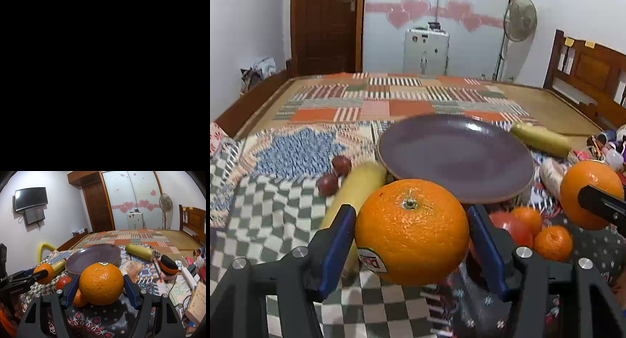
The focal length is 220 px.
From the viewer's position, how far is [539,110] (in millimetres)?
1066

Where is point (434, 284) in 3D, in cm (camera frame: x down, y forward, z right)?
(8.8, 15.2, 1.3)

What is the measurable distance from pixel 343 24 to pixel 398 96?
1.93 m

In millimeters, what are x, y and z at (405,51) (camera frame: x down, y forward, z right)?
(-952, 1635, -99)

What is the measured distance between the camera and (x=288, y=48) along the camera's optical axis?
83.57 inches

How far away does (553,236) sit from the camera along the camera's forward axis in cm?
15.1

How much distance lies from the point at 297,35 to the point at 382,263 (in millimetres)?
2956

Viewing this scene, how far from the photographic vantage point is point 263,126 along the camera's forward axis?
679 mm

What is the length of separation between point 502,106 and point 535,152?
0.78 meters

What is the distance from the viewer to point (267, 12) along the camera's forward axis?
1.47 m

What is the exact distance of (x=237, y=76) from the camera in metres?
1.24

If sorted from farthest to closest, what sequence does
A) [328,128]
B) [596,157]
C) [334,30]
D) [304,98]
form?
[334,30] → [304,98] → [596,157] → [328,128]

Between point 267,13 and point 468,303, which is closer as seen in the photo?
point 468,303

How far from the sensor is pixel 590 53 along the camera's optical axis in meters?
1.00

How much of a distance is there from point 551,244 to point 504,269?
108 millimetres

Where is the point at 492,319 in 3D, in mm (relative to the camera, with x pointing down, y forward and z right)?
(110, 128, 54)

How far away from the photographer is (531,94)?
1294 millimetres

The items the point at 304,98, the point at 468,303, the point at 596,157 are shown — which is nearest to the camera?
the point at 468,303

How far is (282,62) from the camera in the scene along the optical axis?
2128 millimetres

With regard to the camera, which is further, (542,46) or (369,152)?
(542,46)

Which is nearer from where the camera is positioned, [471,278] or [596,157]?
[471,278]

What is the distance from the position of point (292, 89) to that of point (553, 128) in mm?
1329

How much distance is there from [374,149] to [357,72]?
1.97 meters
